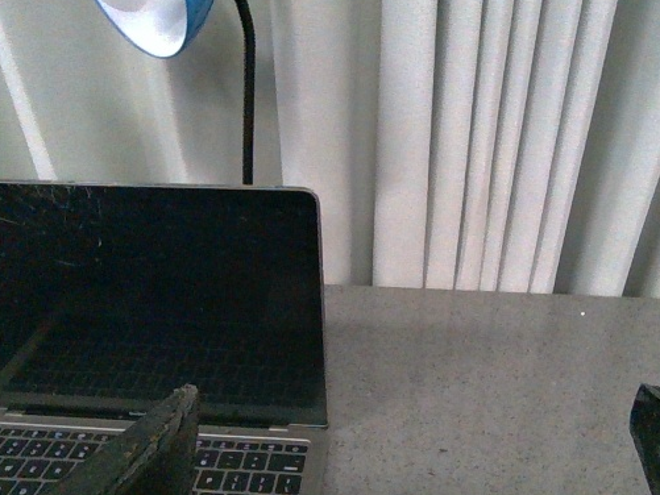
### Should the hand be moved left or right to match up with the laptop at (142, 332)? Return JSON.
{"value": "left"}

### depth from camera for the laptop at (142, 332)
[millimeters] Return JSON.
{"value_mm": 378}

